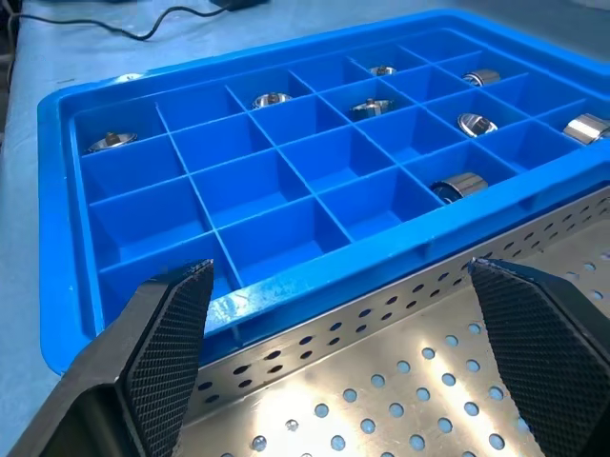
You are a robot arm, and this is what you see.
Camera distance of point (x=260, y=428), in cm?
15.7
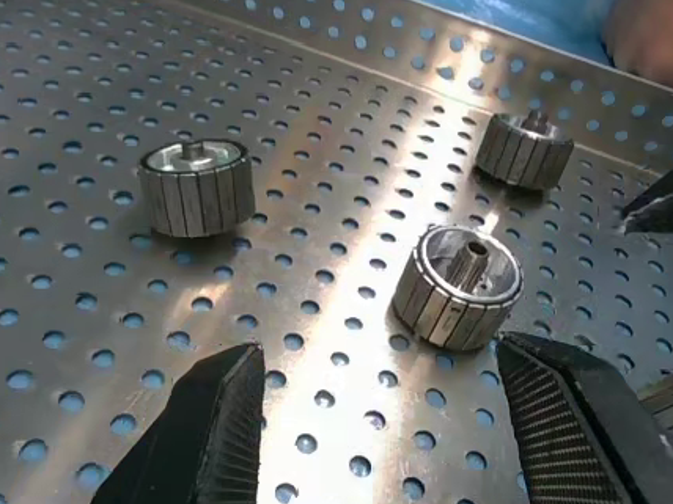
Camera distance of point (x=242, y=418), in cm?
9.2
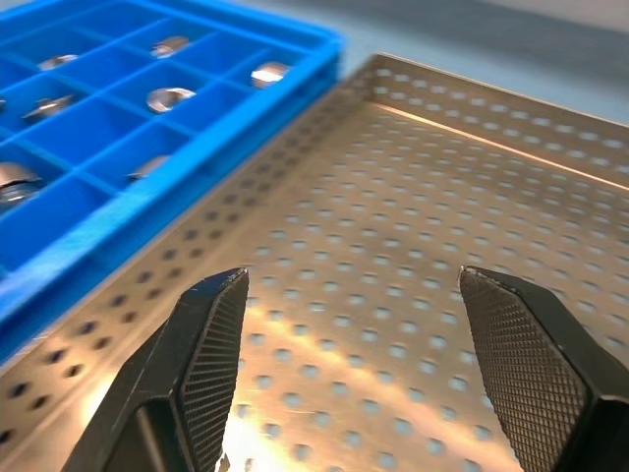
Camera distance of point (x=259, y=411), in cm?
16.9
